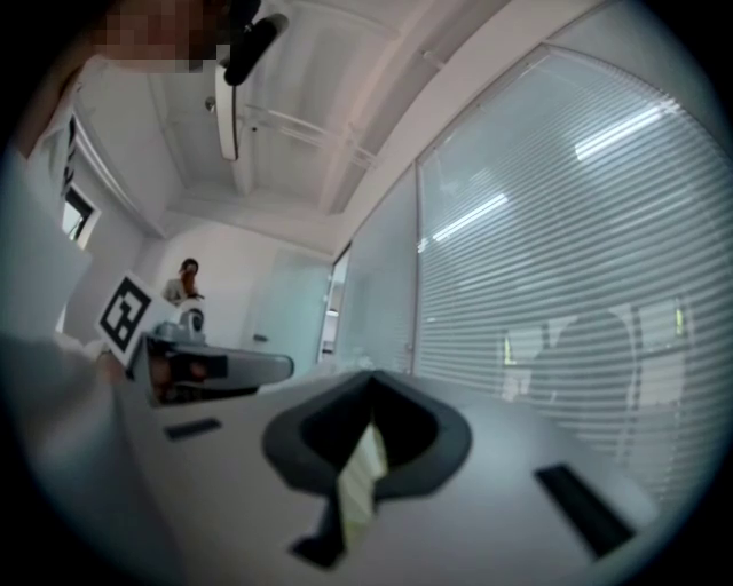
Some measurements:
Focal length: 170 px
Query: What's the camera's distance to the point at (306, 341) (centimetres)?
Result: 225.3 centimetres
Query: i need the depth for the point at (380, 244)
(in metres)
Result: 1.200 metres
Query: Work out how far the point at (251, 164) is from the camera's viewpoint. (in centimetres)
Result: 200.6 centimetres
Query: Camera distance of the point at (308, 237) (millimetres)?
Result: 2709 millimetres
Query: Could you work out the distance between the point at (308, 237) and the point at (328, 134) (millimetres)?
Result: 1570 millimetres
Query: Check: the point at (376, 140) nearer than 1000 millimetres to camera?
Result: no
